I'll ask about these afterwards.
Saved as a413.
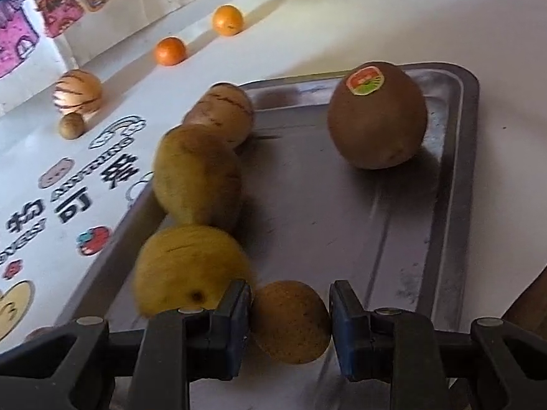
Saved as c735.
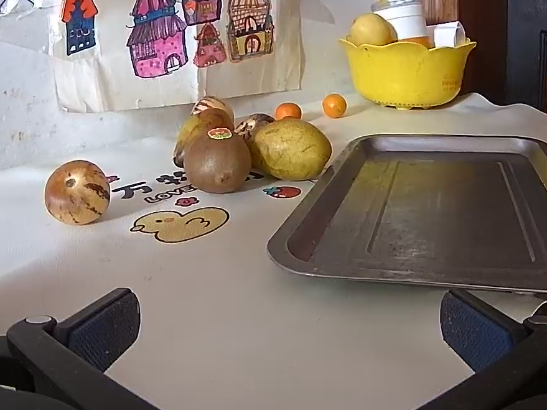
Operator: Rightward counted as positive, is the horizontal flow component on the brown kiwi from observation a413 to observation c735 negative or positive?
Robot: negative
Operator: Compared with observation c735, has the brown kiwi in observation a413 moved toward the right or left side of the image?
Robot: right
